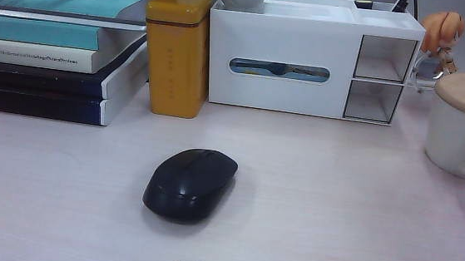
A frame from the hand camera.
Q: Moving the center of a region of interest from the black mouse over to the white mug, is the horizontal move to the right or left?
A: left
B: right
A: B: right
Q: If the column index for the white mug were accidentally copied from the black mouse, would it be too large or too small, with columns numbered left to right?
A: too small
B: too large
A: A: too small
